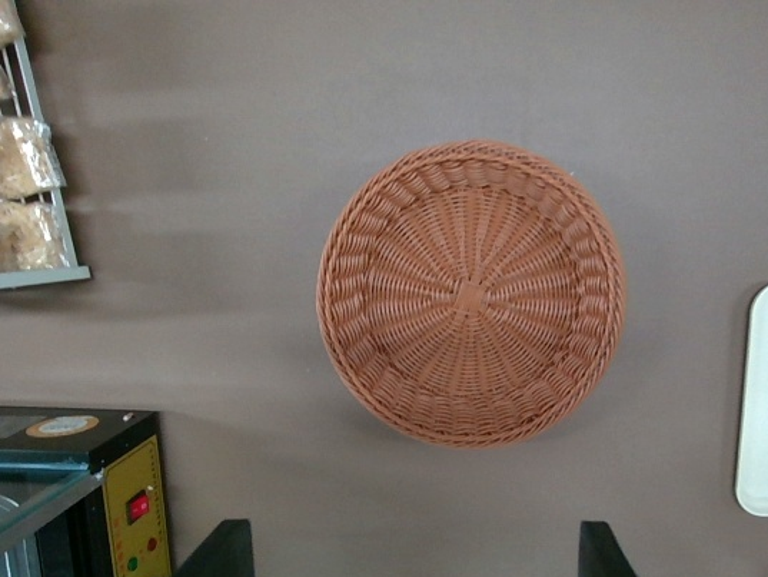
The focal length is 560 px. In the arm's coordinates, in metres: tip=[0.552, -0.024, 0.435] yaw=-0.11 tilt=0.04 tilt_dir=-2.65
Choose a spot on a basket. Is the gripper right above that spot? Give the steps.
Basket: pixel (472, 292)
Where the gripper would land: (459, 326)
Error right in the image ≈ 0.014 m
Error up in the image ≈ 0.035 m
Image right, in the arm's axes = (cos(yaw), sin(yaw)) = (cos(-0.11), sin(-0.11)) = (0.994, -0.110)
Image up, in the arm's axes = (-sin(yaw), cos(yaw)) = (0.110, 0.994)
Move = error right * image right + error up * image up = 0.014 * (0.994, -0.110) + 0.035 * (0.110, 0.994) = (0.018, 0.033) m
Target = tip + move = (0.552, -0.024) + (0.018, 0.033) = (0.570, 0.009) m
Length of the move = sqrt(0.018^2 + 0.033^2) = 0.038 m
Lined up (within 0.02 m)? 0.038 >= 0.02, so no
